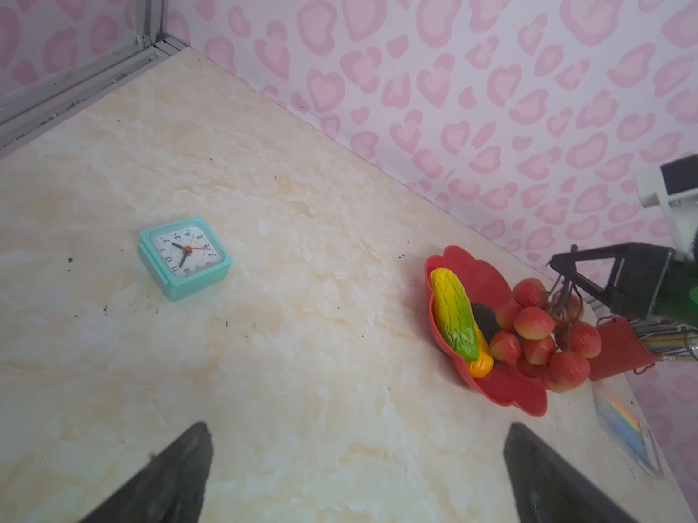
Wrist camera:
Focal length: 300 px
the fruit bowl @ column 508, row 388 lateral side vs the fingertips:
Right
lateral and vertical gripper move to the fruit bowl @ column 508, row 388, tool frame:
223 mm right / 254 mm down
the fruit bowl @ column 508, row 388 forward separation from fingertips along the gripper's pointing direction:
251 mm
